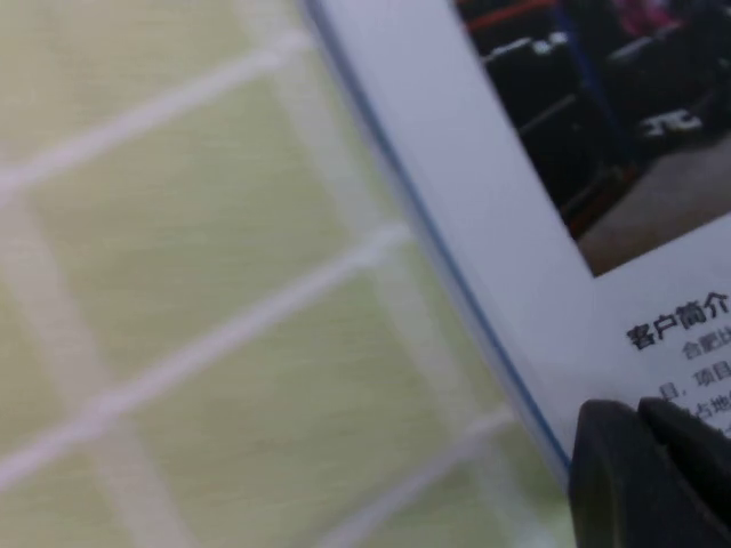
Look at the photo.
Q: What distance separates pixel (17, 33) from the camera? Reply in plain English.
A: From the look of it, pixel (17, 33) is 0.135 metres from the camera.
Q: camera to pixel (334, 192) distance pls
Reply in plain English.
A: Seen from the camera, pixel (334, 192) lies at a depth of 0.146 metres.
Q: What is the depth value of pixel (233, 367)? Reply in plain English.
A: The distance between the camera and pixel (233, 367) comes out to 0.137 metres.
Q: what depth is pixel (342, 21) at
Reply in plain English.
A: From the viewpoint of this photo, pixel (342, 21) is 0.146 metres away.
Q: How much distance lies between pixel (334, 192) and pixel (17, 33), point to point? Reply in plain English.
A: The straight-line distance between pixel (334, 192) and pixel (17, 33) is 0.068 metres.
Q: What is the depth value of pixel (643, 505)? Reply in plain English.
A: Pixel (643, 505) appears at a camera distance of 0.080 metres.
